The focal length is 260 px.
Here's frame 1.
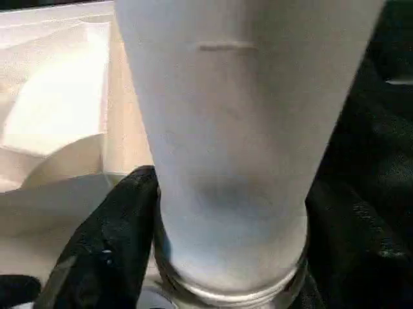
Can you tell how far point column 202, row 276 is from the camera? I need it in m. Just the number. 0.079
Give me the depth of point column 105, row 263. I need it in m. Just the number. 0.065
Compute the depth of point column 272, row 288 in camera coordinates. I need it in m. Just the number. 0.079
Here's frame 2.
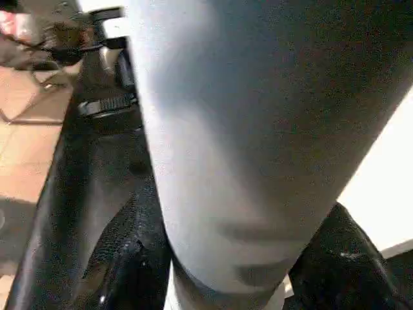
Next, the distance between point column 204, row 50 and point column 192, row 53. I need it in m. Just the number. 0.002
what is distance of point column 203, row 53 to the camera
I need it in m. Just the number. 0.038
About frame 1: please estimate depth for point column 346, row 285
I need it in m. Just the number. 0.064
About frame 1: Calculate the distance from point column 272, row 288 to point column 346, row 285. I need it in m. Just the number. 0.023
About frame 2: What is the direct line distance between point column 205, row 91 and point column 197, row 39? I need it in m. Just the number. 0.008
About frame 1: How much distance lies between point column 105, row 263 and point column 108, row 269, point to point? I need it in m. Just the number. 0.002
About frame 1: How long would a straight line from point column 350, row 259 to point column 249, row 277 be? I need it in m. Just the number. 0.029
